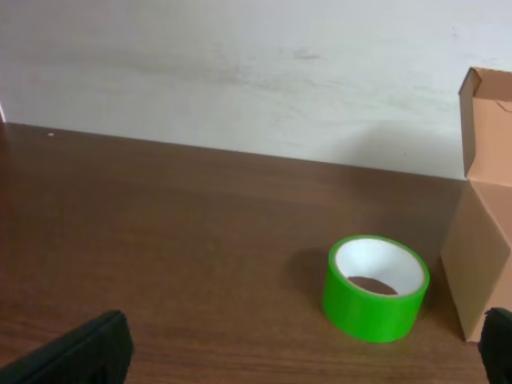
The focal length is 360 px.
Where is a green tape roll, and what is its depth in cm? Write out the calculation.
Position in the image: (372, 315)
Edges: (328, 273), (420, 304)
Apparent span = sqrt((420 - 328)^2 + (304 - 273)^2) = 97 px
Real span ≈ 8.1 cm
Distance = focal length * real span / apparent span = 360 * 8.1 / 97 = 30.1 cm
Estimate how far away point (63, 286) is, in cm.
32.4
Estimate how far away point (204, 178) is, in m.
0.54
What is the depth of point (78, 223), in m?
0.41
